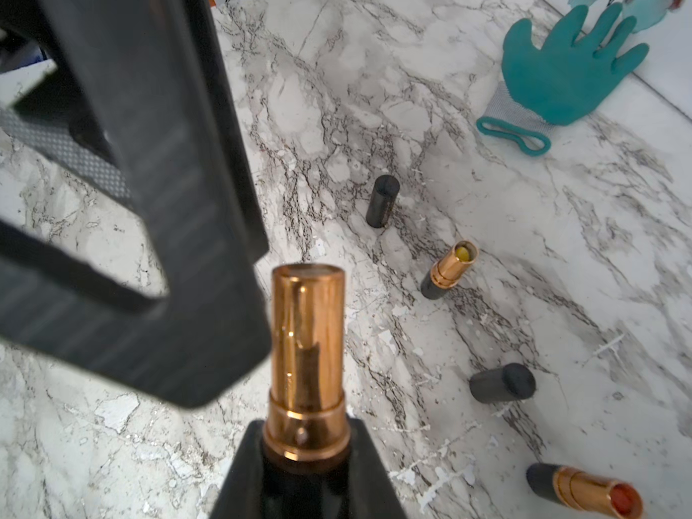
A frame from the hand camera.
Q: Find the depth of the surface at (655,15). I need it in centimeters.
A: 41.3 centimeters
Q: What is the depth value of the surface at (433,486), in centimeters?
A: 23.5 centimeters
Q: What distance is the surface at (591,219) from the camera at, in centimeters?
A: 33.2 centimeters
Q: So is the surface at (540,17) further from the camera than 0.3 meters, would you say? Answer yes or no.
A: yes
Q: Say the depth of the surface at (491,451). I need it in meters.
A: 0.248 meters
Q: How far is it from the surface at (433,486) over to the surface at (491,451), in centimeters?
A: 4.6 centimeters
